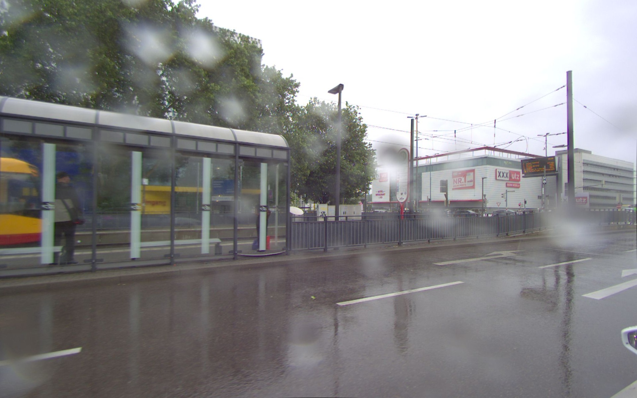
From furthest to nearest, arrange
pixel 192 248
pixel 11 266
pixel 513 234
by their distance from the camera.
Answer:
pixel 513 234, pixel 192 248, pixel 11 266

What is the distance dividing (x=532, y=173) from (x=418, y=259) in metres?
11.2

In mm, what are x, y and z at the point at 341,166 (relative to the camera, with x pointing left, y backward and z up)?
(-2913, -46767, 4831)

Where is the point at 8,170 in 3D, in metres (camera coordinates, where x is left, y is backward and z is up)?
(10.16, -10.63, 0.96)

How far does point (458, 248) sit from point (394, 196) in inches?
101

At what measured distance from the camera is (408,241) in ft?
35.3

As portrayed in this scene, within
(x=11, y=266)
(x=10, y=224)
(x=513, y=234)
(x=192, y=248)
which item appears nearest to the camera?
(x=11, y=266)

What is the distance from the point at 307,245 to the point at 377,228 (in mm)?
2537

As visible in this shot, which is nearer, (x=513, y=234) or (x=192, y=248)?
(x=192, y=248)

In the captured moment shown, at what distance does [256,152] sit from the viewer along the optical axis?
8.00 meters

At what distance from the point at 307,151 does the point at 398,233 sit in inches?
1099

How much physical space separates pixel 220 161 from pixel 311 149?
35878mm

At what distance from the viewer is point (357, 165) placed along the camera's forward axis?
44166 millimetres

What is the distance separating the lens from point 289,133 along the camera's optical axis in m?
43.8

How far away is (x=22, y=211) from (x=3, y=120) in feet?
23.0

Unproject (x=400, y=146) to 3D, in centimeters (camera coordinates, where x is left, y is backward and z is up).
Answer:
(-268, -1099, 177)

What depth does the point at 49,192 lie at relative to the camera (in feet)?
19.7

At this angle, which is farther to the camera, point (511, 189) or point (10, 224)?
point (511, 189)

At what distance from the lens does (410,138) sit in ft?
92.7

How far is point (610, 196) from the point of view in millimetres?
49941

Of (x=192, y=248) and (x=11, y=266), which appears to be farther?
(x=192, y=248)

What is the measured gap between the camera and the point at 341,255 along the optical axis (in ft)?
27.9

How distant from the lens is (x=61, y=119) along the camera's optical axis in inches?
237
